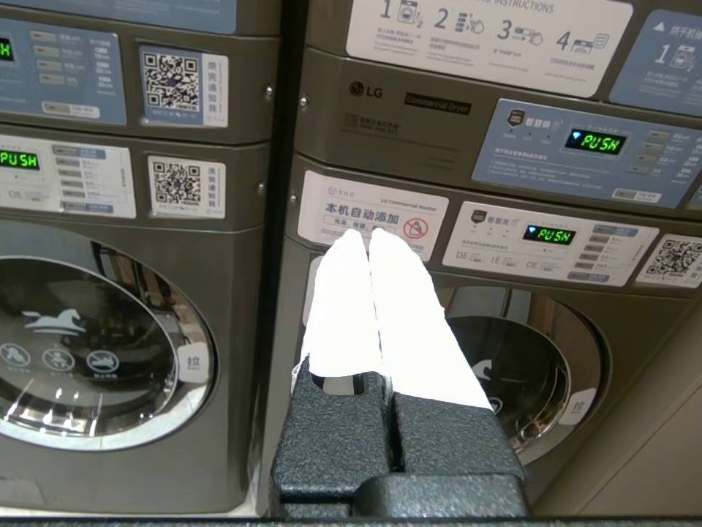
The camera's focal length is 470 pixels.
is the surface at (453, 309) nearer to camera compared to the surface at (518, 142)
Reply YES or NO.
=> NO
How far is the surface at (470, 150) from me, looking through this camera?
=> around 58.7 centimeters
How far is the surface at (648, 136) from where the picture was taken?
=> around 58.5 centimeters
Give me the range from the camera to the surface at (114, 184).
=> around 61.3 centimeters
